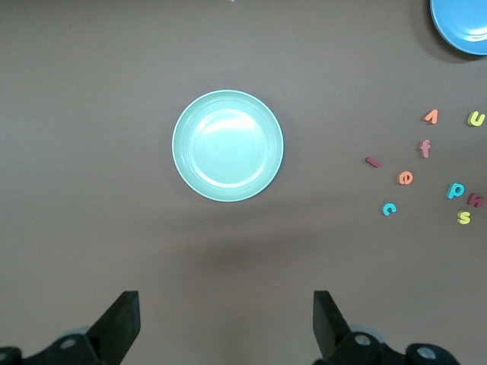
For the green plate, the width is 19.9 centimetres.
